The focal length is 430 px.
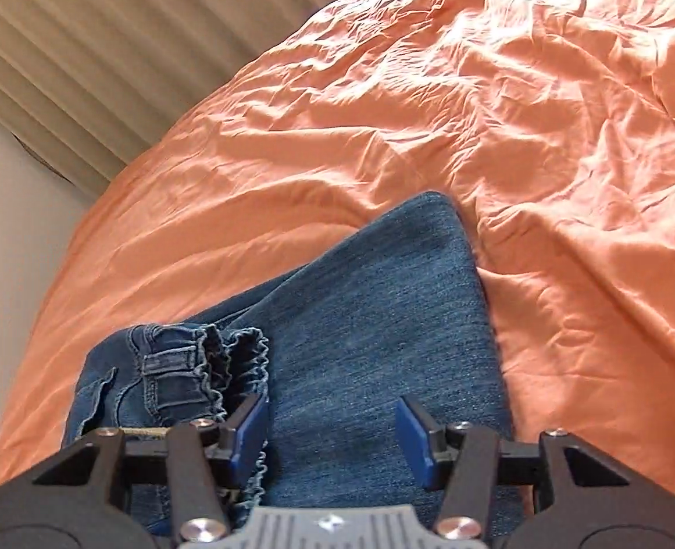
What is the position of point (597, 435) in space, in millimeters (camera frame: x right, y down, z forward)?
(104, 62, 142)

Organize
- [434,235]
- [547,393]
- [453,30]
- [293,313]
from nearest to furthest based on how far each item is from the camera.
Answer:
[547,393], [434,235], [293,313], [453,30]

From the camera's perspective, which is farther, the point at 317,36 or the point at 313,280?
the point at 317,36

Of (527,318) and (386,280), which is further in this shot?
(386,280)

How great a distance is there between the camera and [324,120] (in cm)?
45.1

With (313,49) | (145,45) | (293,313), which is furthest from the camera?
(145,45)

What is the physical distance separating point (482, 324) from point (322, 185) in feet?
0.635

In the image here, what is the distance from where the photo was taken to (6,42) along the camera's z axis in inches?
45.96

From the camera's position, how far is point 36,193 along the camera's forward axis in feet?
4.913

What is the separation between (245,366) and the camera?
0.830 ft

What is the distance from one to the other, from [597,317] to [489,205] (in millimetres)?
100

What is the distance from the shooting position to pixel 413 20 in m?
0.490

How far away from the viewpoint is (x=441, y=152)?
0.297m

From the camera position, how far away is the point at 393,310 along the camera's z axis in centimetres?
24.2

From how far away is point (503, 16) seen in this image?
0.357 m

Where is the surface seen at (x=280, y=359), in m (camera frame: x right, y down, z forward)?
(-0.036, 0.054, 0.274)

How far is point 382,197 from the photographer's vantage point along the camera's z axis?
0.306 m

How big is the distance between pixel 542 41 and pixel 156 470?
0.372 m

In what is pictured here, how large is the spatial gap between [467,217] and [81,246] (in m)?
0.918

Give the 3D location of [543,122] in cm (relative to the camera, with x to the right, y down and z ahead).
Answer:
(13.7, -10.3, 25.7)

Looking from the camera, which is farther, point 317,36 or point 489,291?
point 317,36

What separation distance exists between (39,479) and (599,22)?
1.404ft

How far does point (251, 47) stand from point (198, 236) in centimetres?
120.6
